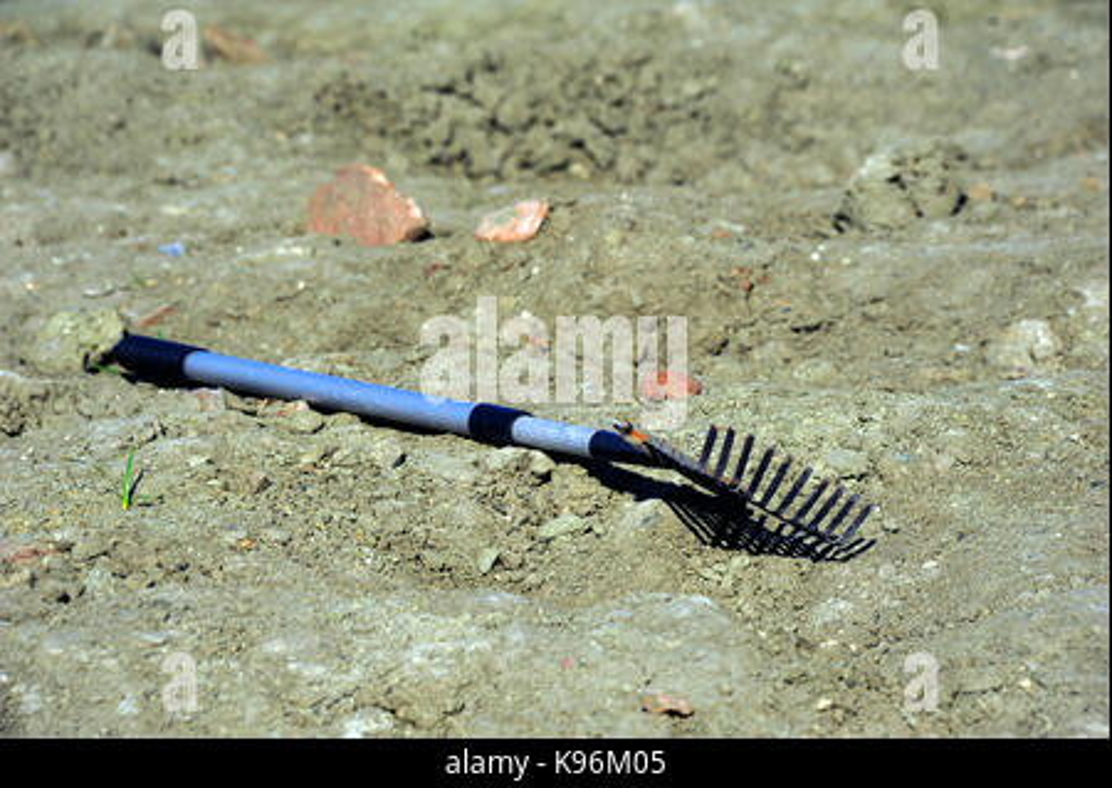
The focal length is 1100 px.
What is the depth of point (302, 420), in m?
3.746
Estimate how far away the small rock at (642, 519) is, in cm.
326.8
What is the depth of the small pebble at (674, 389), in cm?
392.6
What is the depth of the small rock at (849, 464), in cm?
342.4
